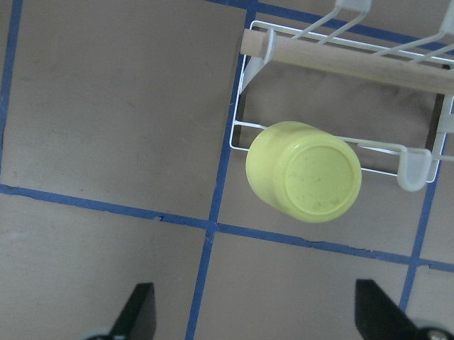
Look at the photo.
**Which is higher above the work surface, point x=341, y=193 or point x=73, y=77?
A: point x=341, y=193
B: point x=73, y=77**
A

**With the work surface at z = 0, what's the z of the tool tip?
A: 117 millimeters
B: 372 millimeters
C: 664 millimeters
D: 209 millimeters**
D

